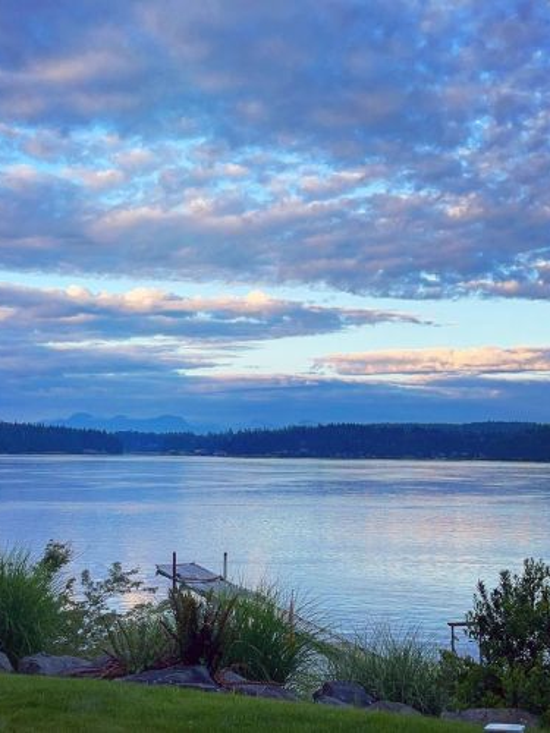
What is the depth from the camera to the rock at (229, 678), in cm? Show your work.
Edge pixels: (215, 680), (244, 676)
Actual size parallel to the image plane: about 27.1 cm
Size in the image = sqrt((244 - 215)^2 + (680 - 676)^2) = 29 px
Focal length: about 1060 px
Distance = focal length * actual size / size in the image = 1060 * 27.1 / 29 = 990.6 cm
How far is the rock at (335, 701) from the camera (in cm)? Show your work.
Edge pixels: (313, 700), (350, 704)
Actual size parallel to the image plane: about 33.5 cm
Size in the image = sqrt((350 - 313)^2 + (704 - 700)^2) = 37 px
Distance = focal length * actual size / size in the image = 1060 * 33.5 / 37 = 959.7 cm
